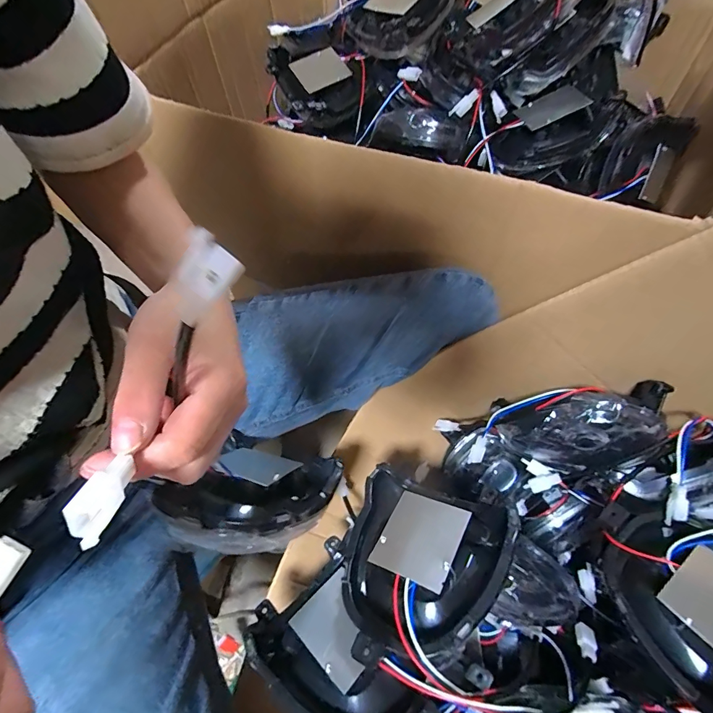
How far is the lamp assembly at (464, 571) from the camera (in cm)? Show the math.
Endpoints: (446, 495), (392, 651)
Physical size ≈ 13.6 cm
Size in pixels = sqrt((446 - 392)^2 + (651 - 495)^2) = 165 px
Focal length ≈ 400 px
Distance from the camera = focal length * physical size / size in pixels = 400 * 13.6 / 165 = 33.0 cm
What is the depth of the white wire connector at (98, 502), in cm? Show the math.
Endpoints: (134, 460), (70, 535)
Physical size ≈ 3.6 cm
Size in pixels = sqrt((134 - 70)^2 + (535 - 460)^2) = 99 px
Distance from the camera = focal length * physical size / size in pixels = 400 * 3.6 / 99 = 14.5 cm
